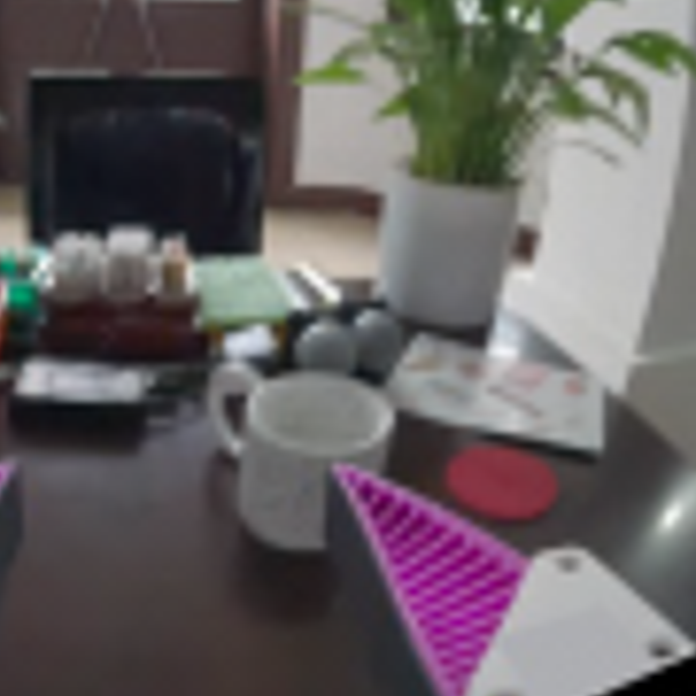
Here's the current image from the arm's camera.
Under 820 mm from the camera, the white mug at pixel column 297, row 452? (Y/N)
Y
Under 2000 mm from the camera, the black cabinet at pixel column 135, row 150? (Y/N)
Y
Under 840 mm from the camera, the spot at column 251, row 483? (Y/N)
Y
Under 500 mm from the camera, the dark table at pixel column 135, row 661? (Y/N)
Y
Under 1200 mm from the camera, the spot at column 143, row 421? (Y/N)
Y
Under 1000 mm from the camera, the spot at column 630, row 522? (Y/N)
Y
